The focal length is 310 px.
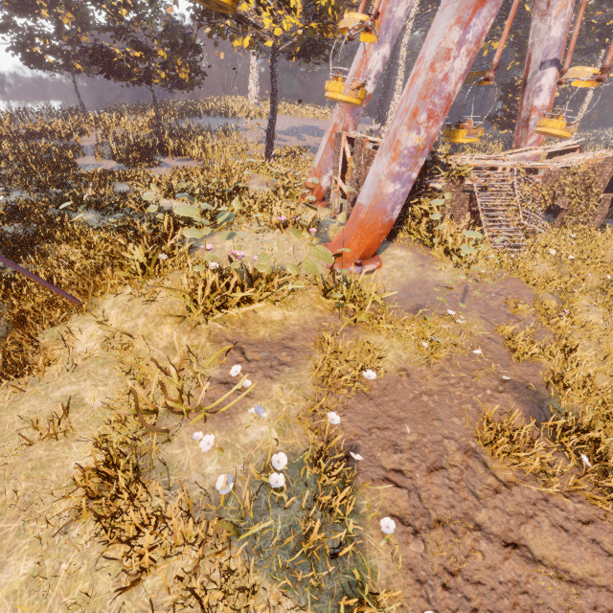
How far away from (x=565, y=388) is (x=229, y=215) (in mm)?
8432

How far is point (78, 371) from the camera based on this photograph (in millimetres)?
6598

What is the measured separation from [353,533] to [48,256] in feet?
42.5

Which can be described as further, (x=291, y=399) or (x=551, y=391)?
(x=551, y=391)

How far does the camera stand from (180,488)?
4.33 metres

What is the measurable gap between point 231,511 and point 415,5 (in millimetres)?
58342

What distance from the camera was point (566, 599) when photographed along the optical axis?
12.4 ft

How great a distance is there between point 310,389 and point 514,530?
364cm

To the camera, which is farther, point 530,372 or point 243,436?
point 530,372

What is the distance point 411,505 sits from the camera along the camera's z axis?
444 cm

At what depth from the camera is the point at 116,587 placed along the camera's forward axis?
3584mm

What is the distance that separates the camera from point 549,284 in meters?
11.3

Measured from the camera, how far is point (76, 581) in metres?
3.73

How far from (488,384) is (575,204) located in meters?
14.5

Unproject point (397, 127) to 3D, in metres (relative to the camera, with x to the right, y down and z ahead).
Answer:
(2.99, -5.84, 10.02)

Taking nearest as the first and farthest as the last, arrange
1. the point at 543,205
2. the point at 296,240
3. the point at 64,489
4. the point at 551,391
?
the point at 64,489, the point at 551,391, the point at 296,240, the point at 543,205

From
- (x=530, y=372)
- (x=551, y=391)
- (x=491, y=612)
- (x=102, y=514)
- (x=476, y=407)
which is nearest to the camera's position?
(x=491, y=612)

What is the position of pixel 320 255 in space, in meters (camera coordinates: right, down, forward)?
(0.32, -1.18, 7.07)

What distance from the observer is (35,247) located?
37.3 ft

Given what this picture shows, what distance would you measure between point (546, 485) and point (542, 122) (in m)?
17.4

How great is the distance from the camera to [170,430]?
5.05 meters

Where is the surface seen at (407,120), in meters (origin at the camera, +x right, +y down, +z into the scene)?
(3.19, -5.87, 9.66)

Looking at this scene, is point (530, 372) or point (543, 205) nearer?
point (530, 372)
